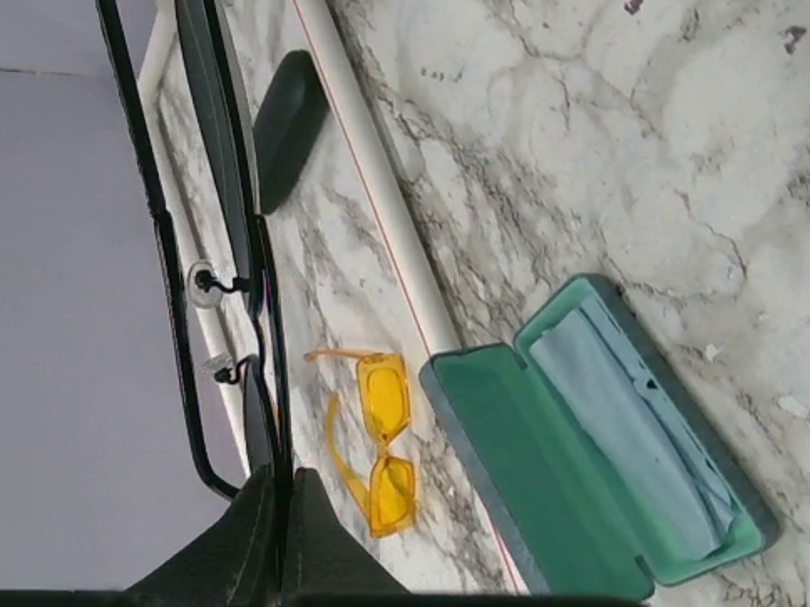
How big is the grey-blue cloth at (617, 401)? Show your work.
Physical size ≈ 13.8 cm
Edge pixels: (560, 323), (721, 543)
Apparent size = √((721 − 560)² + (543 − 323)²) = 273 px
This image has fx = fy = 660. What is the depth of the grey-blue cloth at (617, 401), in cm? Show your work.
Depth = focal length × physical size ÷ apparent size = 660 × 13.8 ÷ 273 = 33.4 cm
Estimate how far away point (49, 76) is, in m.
0.863
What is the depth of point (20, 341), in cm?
73.0
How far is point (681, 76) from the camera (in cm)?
30.0
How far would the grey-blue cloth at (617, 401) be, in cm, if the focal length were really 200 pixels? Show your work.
Depth = focal length × physical size ÷ apparent size = 200 × 13.8 ÷ 273 = 10.1 cm
